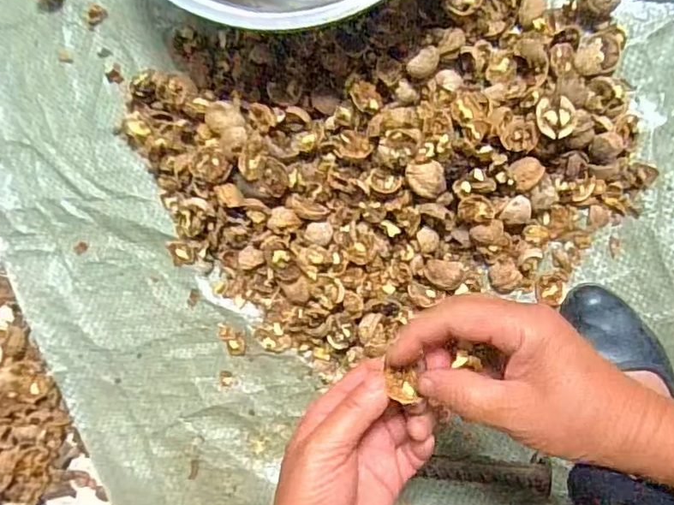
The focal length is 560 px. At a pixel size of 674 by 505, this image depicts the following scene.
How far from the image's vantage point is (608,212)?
0.457 m

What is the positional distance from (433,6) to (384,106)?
0.091 m

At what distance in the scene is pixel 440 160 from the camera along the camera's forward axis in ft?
1.472

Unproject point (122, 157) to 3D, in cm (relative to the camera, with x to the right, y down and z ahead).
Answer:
(-19.7, -8.8, 56.9)

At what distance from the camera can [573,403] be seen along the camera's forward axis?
9.29 inches

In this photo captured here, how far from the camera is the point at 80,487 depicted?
1.947 ft

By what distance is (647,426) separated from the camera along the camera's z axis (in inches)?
9.10

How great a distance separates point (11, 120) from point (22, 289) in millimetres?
162

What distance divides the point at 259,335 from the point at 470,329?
0.306 m

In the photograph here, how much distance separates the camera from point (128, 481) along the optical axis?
1.866ft

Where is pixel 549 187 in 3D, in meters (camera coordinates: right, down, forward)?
(0.179, -0.054, 0.449)

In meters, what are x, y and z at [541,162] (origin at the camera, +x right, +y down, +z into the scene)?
(0.173, -0.076, 0.452)

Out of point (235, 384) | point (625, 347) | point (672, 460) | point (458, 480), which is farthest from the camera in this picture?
point (235, 384)

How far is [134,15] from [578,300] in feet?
1.576

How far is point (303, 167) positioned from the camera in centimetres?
50.4

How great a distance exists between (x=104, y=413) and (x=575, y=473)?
18.03 inches

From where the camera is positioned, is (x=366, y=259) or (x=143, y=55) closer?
(x=366, y=259)

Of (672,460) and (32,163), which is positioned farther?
(32,163)

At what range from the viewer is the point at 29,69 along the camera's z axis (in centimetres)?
58.9

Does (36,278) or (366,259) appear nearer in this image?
(366,259)

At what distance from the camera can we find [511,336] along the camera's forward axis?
25.3 centimetres

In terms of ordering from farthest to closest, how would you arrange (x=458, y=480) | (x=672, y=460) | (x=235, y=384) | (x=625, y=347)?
1. (x=235, y=384)
2. (x=458, y=480)
3. (x=625, y=347)
4. (x=672, y=460)

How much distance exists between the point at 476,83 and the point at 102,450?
1.619 ft
